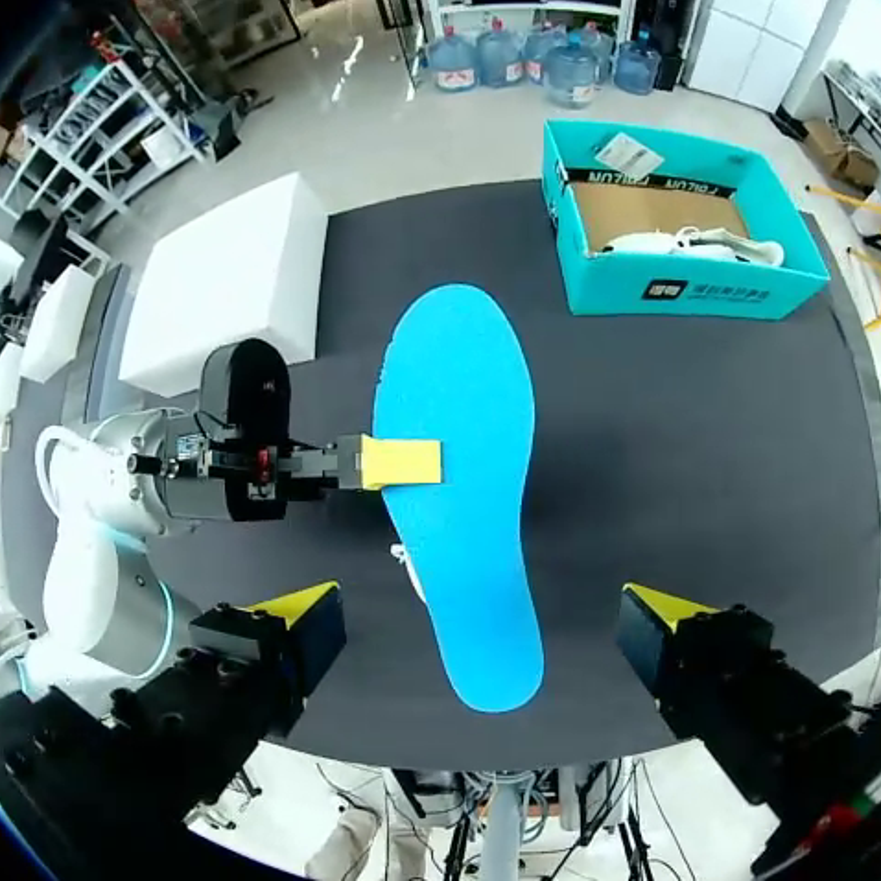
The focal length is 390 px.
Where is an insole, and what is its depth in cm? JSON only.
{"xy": [458, 387], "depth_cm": 20.6}
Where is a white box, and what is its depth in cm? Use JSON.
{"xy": [231, 277], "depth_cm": 44.1}
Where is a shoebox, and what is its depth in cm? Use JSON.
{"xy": [616, 179], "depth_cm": 54.3}
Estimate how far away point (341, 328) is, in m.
0.565
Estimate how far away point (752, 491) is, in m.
0.476
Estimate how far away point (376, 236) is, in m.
0.584
